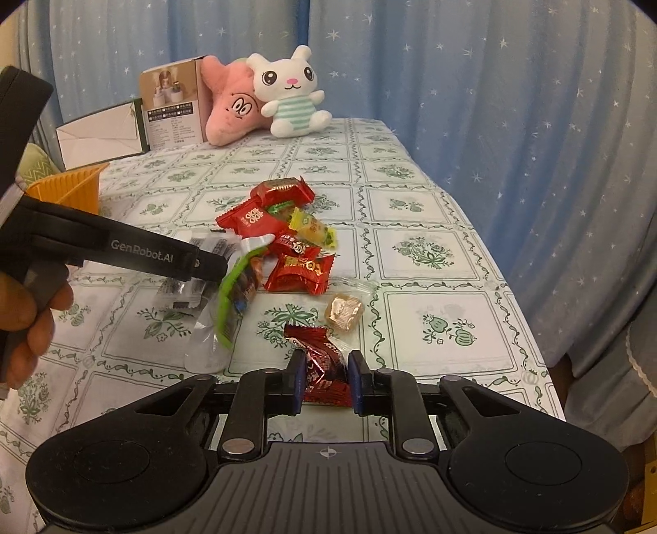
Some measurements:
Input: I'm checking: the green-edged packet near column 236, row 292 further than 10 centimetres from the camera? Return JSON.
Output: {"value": true}
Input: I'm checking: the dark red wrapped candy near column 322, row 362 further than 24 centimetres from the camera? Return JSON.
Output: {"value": false}
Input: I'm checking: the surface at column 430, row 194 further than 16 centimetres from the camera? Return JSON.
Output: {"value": true}
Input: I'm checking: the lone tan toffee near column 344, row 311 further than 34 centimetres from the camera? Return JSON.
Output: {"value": false}
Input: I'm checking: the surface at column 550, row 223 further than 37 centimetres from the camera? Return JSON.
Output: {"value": true}
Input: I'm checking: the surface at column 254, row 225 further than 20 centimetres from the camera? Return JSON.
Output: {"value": true}
